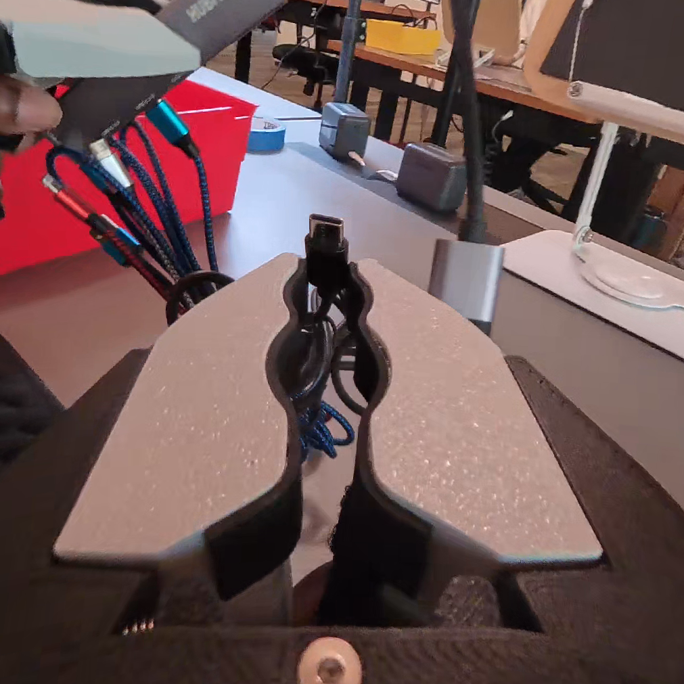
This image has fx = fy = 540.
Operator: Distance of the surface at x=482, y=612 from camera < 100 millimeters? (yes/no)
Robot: yes
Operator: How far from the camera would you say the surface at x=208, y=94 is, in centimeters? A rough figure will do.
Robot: I'd estimate 49 centimeters.
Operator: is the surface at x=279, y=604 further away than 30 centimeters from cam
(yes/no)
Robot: no
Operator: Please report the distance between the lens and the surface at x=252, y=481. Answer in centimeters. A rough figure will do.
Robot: Close to 7 centimeters.
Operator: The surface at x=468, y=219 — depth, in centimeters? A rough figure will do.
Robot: I'd say 15 centimeters.
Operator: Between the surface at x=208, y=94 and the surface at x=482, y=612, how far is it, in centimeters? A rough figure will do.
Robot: Estimated: 52 centimeters.
